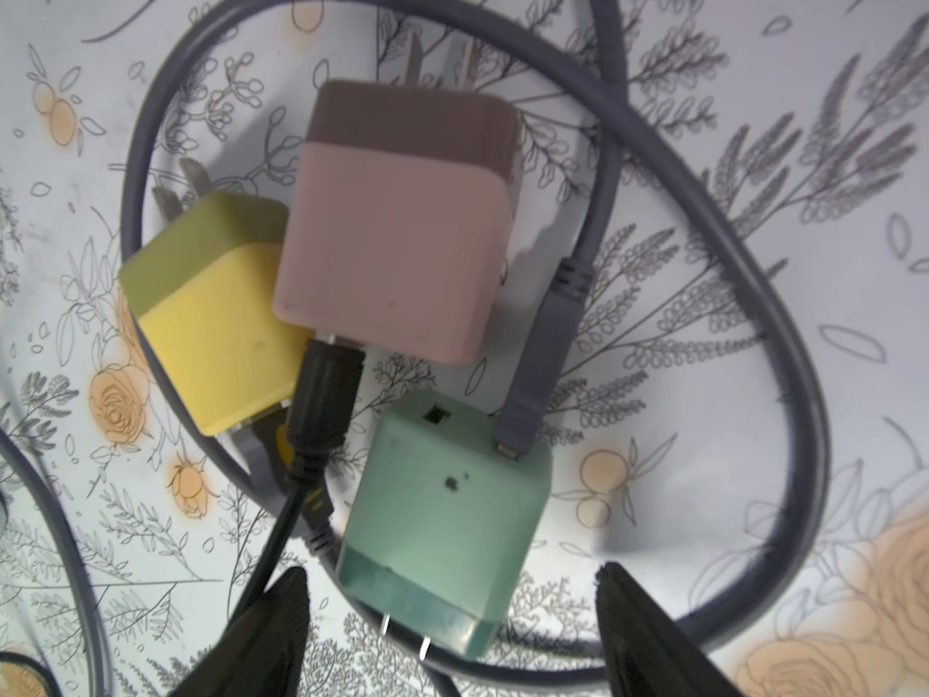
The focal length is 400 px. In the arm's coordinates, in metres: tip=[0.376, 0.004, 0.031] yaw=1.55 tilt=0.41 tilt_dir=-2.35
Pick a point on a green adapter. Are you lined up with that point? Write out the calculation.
Green adapter: at (449, 504)
Where the gripper would land: (450, 587)
Gap right in the image ≈ 0.001 m
Gap up in the image ≈ 0.025 m
Image right, in the arm's axes = (cos(yaw), sin(yaw)) = (cos(1.55), sin(1.55)) = (0.021, 1.000)
Image up, in the arm's axes = (-sin(yaw), cos(yaw)) = (-1.000, 0.021)
Move = gap right × image right + gap up × image up = 0.001 × (0.021, 1.000) + 0.025 × (-1.000, 0.021) = (-0.025, 0.002) m
Target = tip + move = (0.376, 0.004) + (-0.025, 0.002) = (0.351, 0.006) m
Length of the move = √((-0.025)² + 0.002²) = 0.025 m
Lined up (within 0.02 m)? 0.025 ≥ 0.02, so no
